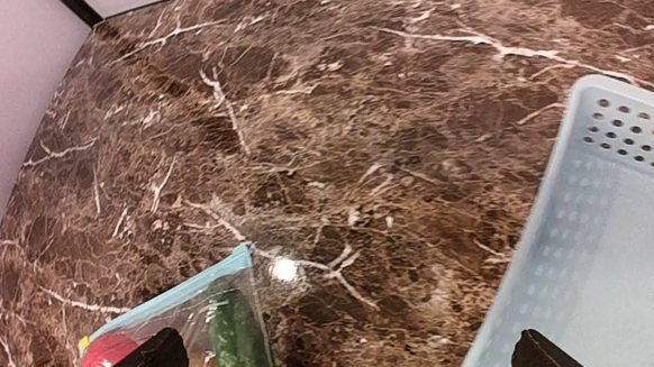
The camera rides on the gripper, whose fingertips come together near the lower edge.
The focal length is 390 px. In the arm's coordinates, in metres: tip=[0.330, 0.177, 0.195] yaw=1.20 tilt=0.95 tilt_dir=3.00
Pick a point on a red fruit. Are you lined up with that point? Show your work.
Red fruit: pixel (108, 349)
Going straight down, the gripper lands at: (430, 345)
Gap right in the image ≈ -0.239 m
Gap up in the image ≈ -0.020 m
Image right, in the arm's axes = (cos(yaw), sin(yaw)) = (cos(1.20), sin(1.20)) = (0.362, 0.932)
Image up, in the arm's axes = (-sin(yaw), cos(yaw)) = (-0.932, 0.362)
Move = gap right × image right + gap up × image up = -0.239 × (0.362, 0.932) + (-0.020) × (-0.932, 0.362) = (-0.068, -0.230) m
Target = tip + move = (0.330, 0.177) + (-0.068, -0.230) = (0.262, -0.053) m
Length of the move = √((-0.068)² + (-0.230)²) = 0.240 m
Lined up (within 0.02 m)? 0.240 ≥ 0.02, so no
